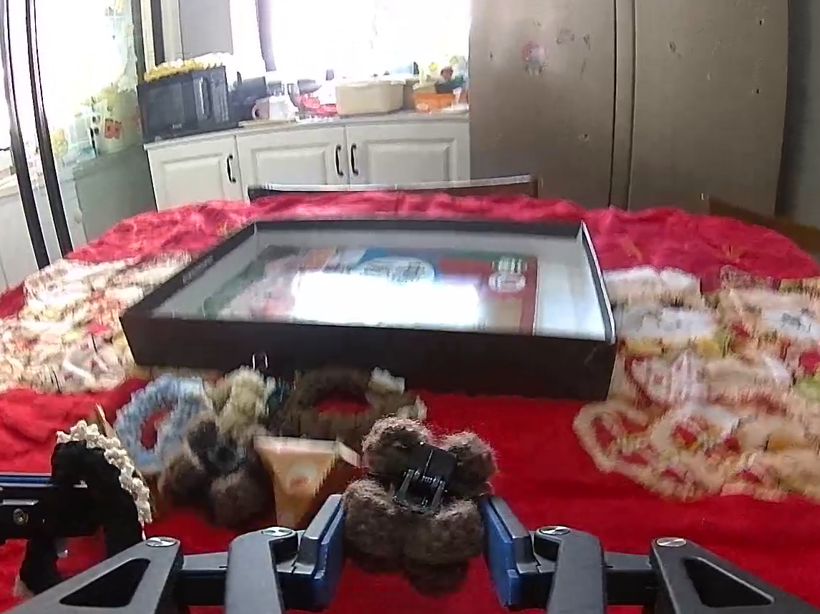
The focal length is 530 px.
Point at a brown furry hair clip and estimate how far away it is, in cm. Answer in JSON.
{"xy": [430, 546], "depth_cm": 12.6}
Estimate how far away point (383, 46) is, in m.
1.932
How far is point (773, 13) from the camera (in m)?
0.946
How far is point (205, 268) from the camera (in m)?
0.427
